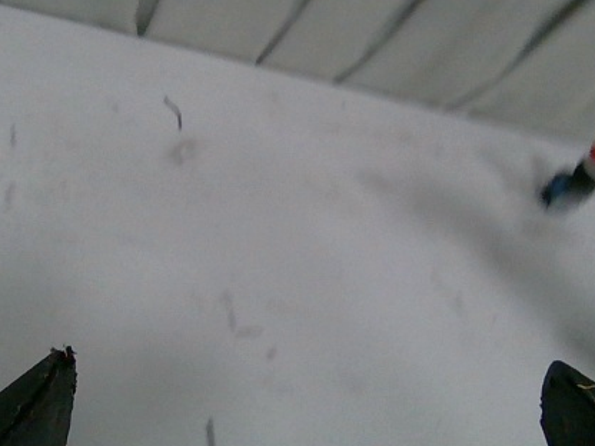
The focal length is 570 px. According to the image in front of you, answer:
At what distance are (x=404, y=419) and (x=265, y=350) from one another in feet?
0.342

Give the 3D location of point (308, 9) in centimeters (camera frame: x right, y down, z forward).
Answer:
(0.8, -17.3, 46.6)

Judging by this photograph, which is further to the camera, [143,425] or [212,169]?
[212,169]

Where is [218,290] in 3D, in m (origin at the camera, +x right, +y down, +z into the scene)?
(-0.053, 0.045, 0.376)

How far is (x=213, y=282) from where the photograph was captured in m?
0.378

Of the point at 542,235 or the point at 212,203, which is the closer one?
the point at 212,203

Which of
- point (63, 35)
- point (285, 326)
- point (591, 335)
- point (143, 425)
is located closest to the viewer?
point (143, 425)

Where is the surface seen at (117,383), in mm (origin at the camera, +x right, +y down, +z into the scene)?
(-100, 89, 307)

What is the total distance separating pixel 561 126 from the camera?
0.658m

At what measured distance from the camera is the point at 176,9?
1.464 feet

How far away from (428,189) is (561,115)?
7.79 inches

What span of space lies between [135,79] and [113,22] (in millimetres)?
47

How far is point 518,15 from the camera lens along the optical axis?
49.1 centimetres

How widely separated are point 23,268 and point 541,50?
1.580 feet

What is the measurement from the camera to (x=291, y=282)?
16.09 inches

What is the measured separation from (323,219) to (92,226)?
0.609 feet

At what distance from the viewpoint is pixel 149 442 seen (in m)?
0.295

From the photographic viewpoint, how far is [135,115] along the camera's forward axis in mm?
443

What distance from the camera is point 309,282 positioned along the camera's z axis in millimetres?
417

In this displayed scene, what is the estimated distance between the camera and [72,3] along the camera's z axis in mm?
428

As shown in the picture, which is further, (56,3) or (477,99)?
(477,99)

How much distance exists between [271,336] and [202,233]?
0.088m

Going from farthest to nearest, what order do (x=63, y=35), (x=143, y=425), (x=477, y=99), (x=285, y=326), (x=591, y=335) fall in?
(x=477, y=99)
(x=591, y=335)
(x=63, y=35)
(x=285, y=326)
(x=143, y=425)
